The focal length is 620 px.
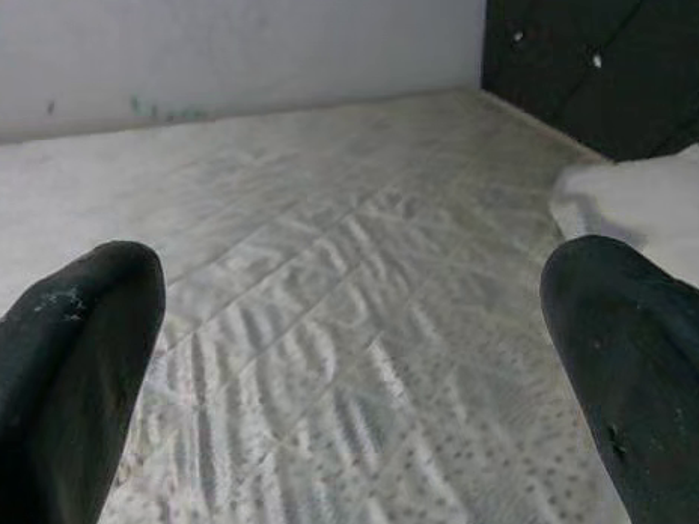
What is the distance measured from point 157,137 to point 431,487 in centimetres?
99.8

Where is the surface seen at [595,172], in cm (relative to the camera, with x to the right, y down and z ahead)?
(32.9, -12.1, 84.0)

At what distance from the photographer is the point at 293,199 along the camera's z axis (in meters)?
1.032

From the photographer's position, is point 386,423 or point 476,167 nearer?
point 386,423

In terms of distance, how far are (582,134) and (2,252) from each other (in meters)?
1.037

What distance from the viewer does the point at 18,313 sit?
7.0 centimetres

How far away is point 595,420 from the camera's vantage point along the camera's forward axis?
91 mm

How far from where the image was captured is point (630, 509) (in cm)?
8.2

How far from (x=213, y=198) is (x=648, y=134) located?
736 mm

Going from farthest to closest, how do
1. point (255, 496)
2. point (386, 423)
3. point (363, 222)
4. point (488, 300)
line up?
point (363, 222) → point (488, 300) → point (386, 423) → point (255, 496)

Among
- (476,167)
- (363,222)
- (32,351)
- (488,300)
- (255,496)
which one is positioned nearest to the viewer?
(32,351)

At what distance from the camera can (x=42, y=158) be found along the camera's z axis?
120.5cm

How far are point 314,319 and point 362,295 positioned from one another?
7.8 centimetres

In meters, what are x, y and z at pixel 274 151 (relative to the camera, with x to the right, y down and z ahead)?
(-0.149, -0.220, 1.210)

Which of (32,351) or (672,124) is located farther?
(672,124)

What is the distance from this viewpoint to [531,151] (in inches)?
46.46

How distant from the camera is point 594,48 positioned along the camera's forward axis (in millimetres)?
1119

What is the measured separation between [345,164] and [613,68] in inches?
19.61

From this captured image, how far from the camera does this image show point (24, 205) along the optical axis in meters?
1.028

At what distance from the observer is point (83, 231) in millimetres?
951

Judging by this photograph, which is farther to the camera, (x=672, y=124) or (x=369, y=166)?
(x=369, y=166)

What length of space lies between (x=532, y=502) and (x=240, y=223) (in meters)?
0.596

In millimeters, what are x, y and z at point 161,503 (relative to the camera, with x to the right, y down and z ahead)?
(-164, 210, 536)
